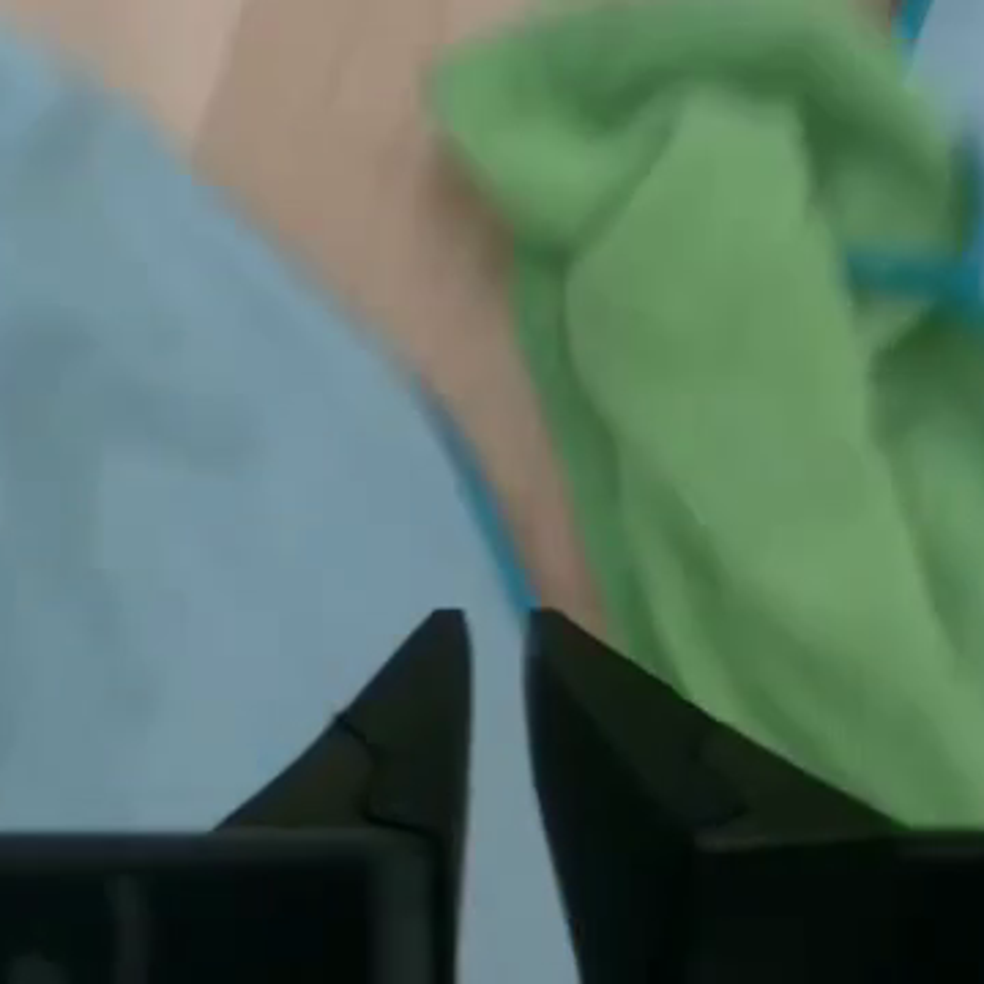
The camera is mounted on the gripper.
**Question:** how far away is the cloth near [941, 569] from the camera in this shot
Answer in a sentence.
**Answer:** Its depth is about 0.185m.

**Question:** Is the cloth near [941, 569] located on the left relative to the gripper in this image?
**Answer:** no

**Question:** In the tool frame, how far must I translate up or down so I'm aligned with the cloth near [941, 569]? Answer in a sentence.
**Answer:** The gripper should go 0.022m down.

